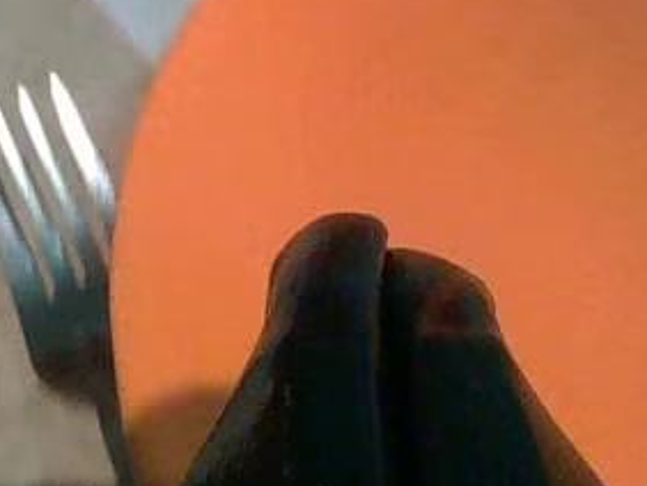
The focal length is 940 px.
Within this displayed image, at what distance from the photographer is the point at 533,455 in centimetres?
6.7

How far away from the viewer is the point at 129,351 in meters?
0.14

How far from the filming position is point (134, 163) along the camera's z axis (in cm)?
16.1

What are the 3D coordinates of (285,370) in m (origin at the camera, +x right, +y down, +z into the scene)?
(-0.003, 0.010, 0.073)

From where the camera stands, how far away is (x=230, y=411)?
0.07 metres

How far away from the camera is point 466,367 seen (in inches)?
2.85

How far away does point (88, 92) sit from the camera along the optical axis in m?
0.21

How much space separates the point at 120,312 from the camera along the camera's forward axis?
0.14 metres

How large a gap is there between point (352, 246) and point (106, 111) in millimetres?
129

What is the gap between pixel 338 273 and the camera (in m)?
0.09

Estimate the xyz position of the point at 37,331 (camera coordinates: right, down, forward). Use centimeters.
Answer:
(-5.0, 1.5, 16.0)

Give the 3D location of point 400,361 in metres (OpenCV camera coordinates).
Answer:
(0.006, 0.009, 0.074)

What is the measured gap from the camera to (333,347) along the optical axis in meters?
0.07
